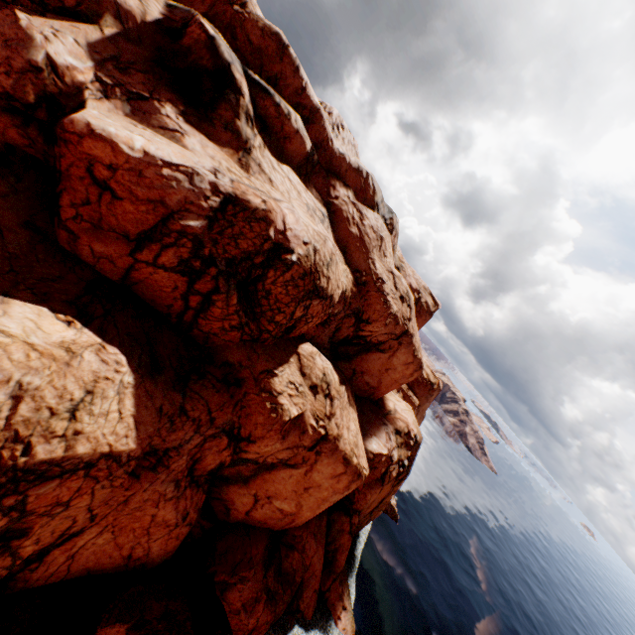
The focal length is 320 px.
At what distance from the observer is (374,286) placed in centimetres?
3048

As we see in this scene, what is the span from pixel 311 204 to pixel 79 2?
16905 mm

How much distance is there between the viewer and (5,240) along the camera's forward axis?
13.1 metres

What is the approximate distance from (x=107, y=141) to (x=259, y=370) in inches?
549

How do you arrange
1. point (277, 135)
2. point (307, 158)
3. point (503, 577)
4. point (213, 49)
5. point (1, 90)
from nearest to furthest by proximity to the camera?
point (1, 90), point (213, 49), point (277, 135), point (307, 158), point (503, 577)

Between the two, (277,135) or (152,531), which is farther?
(277,135)

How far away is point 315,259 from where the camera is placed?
67.3 feet

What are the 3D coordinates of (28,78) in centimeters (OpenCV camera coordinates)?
(-1290, -1065, 1416)

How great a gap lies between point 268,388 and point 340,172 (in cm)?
2205

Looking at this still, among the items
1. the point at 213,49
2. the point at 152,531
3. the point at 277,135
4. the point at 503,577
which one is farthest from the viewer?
the point at 503,577

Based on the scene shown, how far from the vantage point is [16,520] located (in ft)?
35.6

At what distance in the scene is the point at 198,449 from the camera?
18.5 metres

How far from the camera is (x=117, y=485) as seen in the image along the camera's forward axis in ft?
47.9

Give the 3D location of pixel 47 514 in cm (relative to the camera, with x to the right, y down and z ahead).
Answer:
(-993, 723, 1166)

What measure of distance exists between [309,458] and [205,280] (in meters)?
15.4

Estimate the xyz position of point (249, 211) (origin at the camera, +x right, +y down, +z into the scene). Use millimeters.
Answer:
(-3800, -5907, 17750)

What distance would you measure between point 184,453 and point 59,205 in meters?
13.9

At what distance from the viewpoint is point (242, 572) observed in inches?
901

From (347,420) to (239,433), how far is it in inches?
403

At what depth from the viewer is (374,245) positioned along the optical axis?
3188cm

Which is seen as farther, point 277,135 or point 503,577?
point 503,577

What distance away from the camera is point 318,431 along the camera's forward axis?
22.8m

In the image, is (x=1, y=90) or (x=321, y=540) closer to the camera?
(x=1, y=90)
